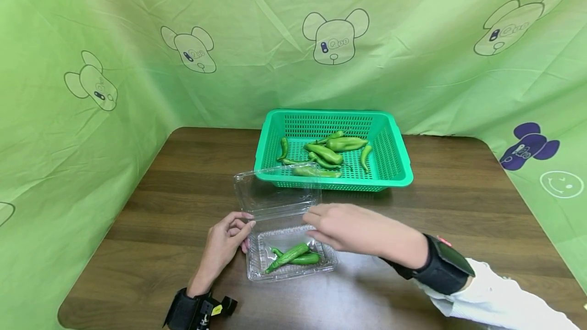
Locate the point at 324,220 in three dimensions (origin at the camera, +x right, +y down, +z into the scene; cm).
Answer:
(4.9, 8.7, 29.5)

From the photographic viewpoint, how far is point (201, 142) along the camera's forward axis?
68.6 cm

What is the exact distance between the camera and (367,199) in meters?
0.54

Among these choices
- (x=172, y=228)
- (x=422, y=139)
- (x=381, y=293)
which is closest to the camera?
(x=381, y=293)

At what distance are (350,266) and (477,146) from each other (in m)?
0.55

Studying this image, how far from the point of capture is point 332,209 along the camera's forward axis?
0.31m

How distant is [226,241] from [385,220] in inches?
11.07

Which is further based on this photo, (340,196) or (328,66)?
(340,196)

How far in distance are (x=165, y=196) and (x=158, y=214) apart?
0.06 meters

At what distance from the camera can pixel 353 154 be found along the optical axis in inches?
24.47

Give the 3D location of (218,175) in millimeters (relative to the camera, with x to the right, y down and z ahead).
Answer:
(-199, 36, 600)

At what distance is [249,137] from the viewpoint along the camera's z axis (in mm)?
706

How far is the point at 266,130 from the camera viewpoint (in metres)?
0.56

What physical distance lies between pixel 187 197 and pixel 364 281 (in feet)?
1.54

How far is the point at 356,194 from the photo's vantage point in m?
0.54

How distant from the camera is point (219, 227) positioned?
0.41 m

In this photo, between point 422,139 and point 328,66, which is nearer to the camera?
point 328,66

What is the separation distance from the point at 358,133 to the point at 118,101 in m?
0.61

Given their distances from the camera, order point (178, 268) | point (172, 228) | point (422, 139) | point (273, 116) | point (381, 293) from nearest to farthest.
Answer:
point (381, 293), point (178, 268), point (172, 228), point (273, 116), point (422, 139)

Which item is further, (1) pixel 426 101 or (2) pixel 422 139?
(2) pixel 422 139

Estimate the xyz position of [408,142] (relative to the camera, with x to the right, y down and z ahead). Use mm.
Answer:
(365, -73, 652)

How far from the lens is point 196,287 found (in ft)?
1.14

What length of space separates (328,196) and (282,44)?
0.39m
